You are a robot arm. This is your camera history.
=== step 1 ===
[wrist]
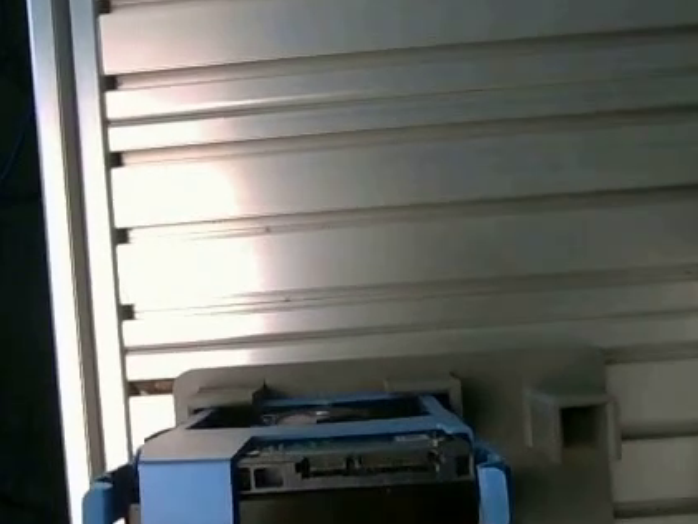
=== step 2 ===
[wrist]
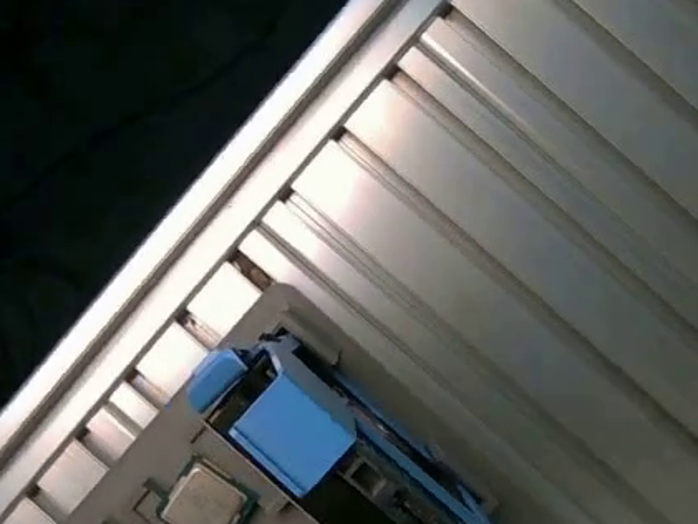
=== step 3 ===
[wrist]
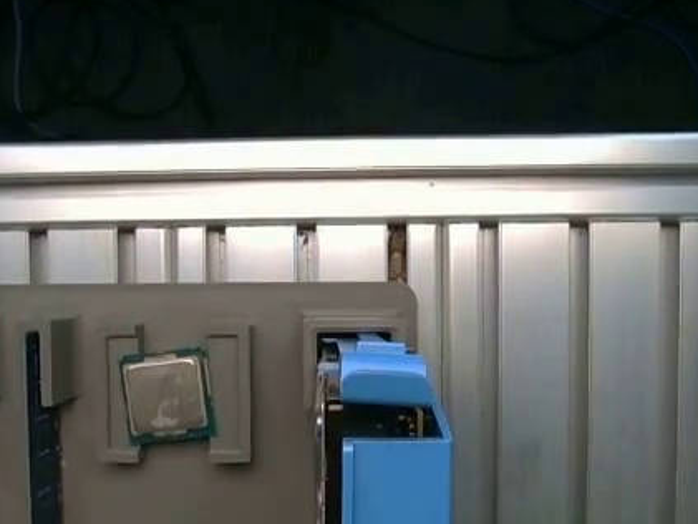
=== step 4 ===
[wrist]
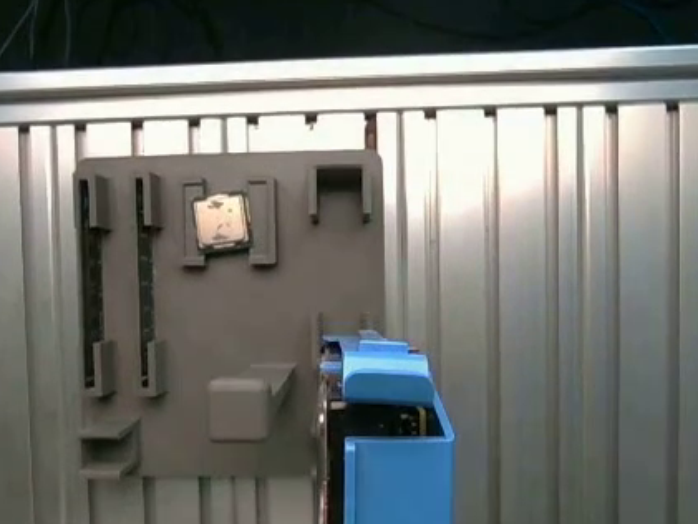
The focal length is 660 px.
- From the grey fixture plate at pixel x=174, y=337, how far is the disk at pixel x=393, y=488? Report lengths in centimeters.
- ~35.1 cm
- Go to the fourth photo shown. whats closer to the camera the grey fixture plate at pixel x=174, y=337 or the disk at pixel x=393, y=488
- the disk
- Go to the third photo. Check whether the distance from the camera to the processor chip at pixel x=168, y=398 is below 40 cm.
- yes
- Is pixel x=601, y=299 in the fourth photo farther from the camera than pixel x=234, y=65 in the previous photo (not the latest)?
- no
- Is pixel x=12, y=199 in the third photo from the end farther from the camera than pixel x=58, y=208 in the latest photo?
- yes
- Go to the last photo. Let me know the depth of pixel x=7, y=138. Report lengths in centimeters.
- ~45.5 cm
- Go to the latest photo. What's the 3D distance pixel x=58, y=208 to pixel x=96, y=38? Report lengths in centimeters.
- ~101.4 cm
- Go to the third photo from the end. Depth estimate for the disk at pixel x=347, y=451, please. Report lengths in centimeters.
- ~16.7 cm
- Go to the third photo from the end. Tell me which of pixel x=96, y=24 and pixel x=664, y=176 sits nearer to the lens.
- pixel x=664, y=176
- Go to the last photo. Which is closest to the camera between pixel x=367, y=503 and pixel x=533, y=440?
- pixel x=367, y=503
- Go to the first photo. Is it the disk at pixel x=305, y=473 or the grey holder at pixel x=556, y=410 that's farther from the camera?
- the grey holder
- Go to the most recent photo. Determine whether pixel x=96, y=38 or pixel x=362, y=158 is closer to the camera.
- pixel x=362, y=158
